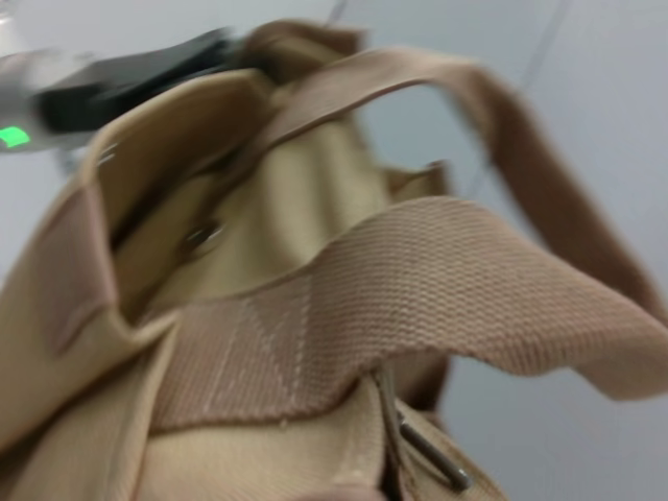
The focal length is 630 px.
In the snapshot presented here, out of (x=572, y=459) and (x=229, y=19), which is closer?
(x=572, y=459)

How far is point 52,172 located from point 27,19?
0.192 metres

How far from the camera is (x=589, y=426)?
2.213ft

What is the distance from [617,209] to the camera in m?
0.597

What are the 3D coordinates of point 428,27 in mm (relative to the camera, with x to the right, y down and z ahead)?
(118, -304, 860)

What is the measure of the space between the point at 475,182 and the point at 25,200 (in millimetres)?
580

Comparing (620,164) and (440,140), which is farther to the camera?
(440,140)

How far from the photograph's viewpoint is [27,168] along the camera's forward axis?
2.721 ft

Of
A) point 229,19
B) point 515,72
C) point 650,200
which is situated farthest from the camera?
point 229,19

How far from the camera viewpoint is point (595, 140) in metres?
0.632

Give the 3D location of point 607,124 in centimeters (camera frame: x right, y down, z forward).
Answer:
(26.2, -12.5, 62.7)

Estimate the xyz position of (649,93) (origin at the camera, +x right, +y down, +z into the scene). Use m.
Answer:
(0.293, -0.151, 0.607)

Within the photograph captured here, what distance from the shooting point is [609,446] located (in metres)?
0.660

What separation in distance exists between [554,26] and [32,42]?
2.047 ft

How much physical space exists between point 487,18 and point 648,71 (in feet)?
0.781

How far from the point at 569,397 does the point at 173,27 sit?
0.700 m

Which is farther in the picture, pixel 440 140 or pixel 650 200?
pixel 440 140

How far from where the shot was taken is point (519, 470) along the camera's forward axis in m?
0.724

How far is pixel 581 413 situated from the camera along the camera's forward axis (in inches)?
26.81

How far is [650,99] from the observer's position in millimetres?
604

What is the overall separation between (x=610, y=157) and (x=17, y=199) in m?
0.716

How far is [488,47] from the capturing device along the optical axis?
2.529ft

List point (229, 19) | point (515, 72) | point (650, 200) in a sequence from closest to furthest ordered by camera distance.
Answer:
point (650, 200), point (515, 72), point (229, 19)
